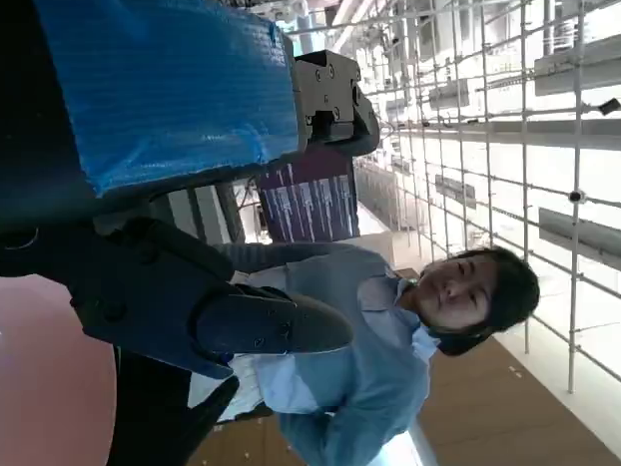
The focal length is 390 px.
So how far away from us is the spot at pixel [584, 427] in this picture? 8.0 feet
closer to camera: the spot at pixel [570, 322] or the spot at pixel [579, 141]? the spot at pixel [579, 141]
Find the distance between the spot at pixel [505, 113] and the camera. 10.6 feet
How far is the spot at pixel [568, 204] from where the picture was taken? 9.3 feet
Compute the depth of the spot at pixel [375, 397] in camera coordinates. 2.3 feet
Is the spot at pixel [516, 76] less than 20 feet out from the lens? Yes or no? yes
